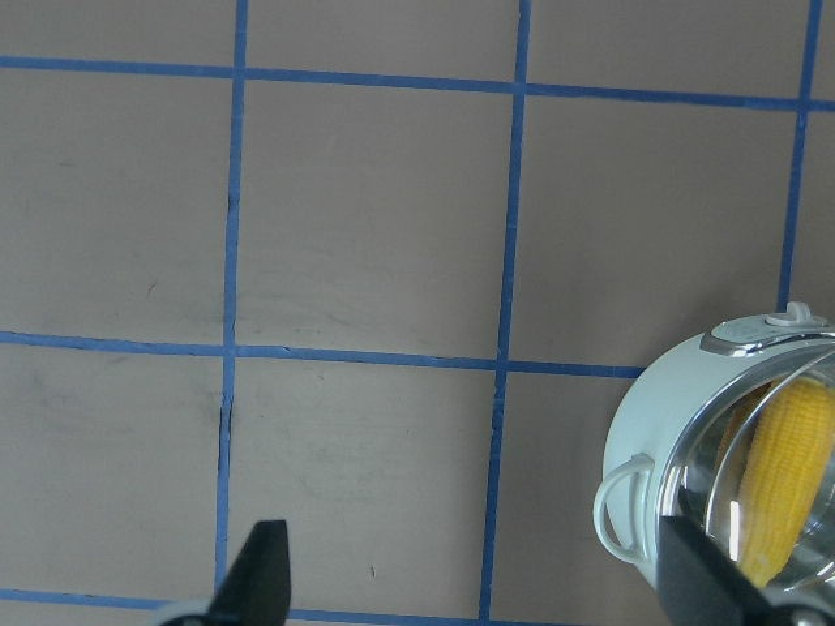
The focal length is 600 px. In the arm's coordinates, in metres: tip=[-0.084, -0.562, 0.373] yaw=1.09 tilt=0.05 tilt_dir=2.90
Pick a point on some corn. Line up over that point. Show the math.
Corn: at (792, 442)
Where the gripper would land: (440, 357)
Error right in the picture ~ 0.255 m
Error up in the picture ~ -0.053 m
Picture right, in the arm's axes = (cos(yaw), sin(yaw)) = (cos(1.09), sin(1.09)) = (0.462, 0.887)
Picture up, in the arm's axes = (-sin(yaw), cos(yaw)) = (-0.887, 0.462)
Move = error right * picture right + error up * picture up = 0.255 * (0.462, 0.887) + (-0.053) * (-0.887, 0.462) = (0.165, 0.202) m
New position = tip + move = (-0.084, -0.562) + (0.165, 0.202) = (0.081, -0.360) m
Distance to move = sqrt(0.165**2 + 0.202**2) = 0.261 m
Already lined up (within 0.02 m)? 0.261 >= 0.02, so no
